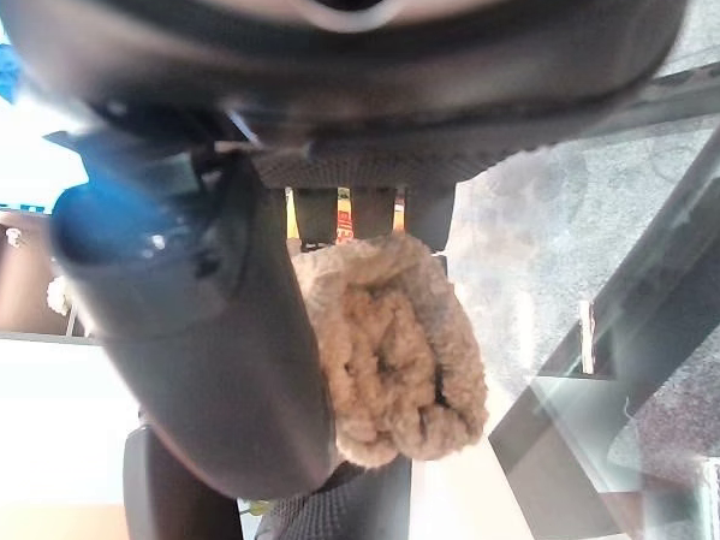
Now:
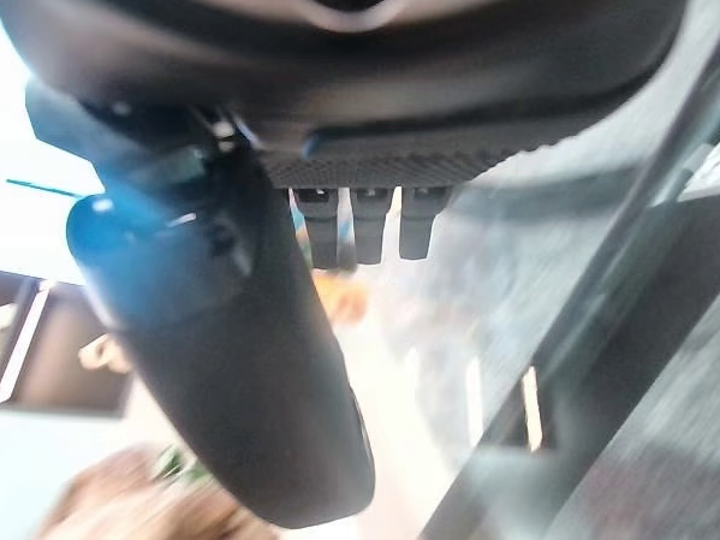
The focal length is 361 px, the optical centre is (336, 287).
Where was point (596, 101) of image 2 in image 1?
on the gripper
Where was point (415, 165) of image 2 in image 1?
on the gripper
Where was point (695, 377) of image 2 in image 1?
out of view
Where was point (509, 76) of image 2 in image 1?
on the gripper
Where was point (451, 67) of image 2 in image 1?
on the gripper
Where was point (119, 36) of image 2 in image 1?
on the gripper
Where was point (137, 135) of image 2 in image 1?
on the gripper
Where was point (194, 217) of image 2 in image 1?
moved
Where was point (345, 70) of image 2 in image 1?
on the gripper
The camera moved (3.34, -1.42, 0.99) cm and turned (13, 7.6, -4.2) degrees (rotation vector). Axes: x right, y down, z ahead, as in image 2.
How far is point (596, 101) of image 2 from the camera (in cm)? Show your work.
In image 1: it moves with the camera, so can't triangulate
Estimated depth ≈ 4.8 cm
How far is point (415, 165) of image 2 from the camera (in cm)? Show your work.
In image 1: it moves with the camera, so can't triangulate
Estimated depth ≈ 6.7 cm
